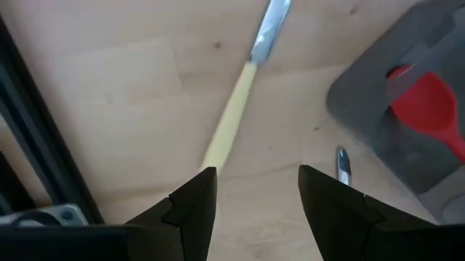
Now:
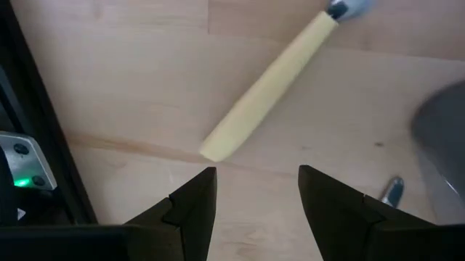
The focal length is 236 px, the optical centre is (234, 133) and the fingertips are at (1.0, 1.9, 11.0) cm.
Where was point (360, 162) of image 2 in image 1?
[311, 146]
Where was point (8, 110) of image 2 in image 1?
[53, 186]
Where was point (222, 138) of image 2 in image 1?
[215, 154]
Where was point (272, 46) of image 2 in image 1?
[224, 89]
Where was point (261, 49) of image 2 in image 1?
[218, 93]
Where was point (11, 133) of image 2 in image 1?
[57, 205]
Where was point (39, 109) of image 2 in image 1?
[75, 179]
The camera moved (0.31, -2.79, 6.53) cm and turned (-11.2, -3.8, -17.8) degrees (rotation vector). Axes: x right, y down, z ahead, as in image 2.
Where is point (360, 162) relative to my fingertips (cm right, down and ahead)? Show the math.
Match in image 1: (311, 146)
Lens distortion: small
Without the rotation = (311, 146) rotated by (11.2, 3.8, 17.8) degrees = (328, 126)
Parallax in y = 126 - 162 = -36 px
Pixels from centre = 126 - 133 = -7 px
Depth = (focal length * move down - pixels from centre * move ahead) / parallax = (236 * (-2.79) - (-7) * 6.53) / (-36) = (-658.44 - (-45.71)) / (-36) = -612.73 / (-36) = 17.0 cm
Right of the camera = (x - centre x) * depth / focal length = (360 - 234) * 17.0 / 236 = 9.1 cm
Down from the camera = (y - centre y) * depth / focal length = (162 - 133) * 17.0 / 236 = 2.1 cm
Offset = (right, down, depth) - fingertips = (9.1, 2.1, 17.0) - (1.0, 1.9, 11.0) = (8.1, 0.2, 6.0) cm
Would closing now pinch that exact spot? no
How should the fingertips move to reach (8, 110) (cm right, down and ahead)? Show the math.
Match in image 1: (53, 186)
Lens distortion: small
Without the rotation = (53, 186) rotated by (11.2, 3.8, 17.8) degrees = (77, 86)
Parallax in x = 77 - 8 = 69 px
Pixels from centre = 77 - 234 = -157 px
Depth = (focal length * move right - pixels from centre * move ahead) / parallax = (236 * 0.31 - (-157) * 6.53) / 69 = (73.16 - (-1025.21)) / 69 = 1098.37 / 69 = 15.9 cm
Right of the camera ~ -15.4 cm
Down from the camera ~ -1.6 cm
Offset = (right, down, depth) - fingertips = (-15.4, -1.6, 15.9) - (1.0, 1.9, 11.0) = (-16.4, -3.5, 4.9) cm
Would closing now pinch that exact spot? no
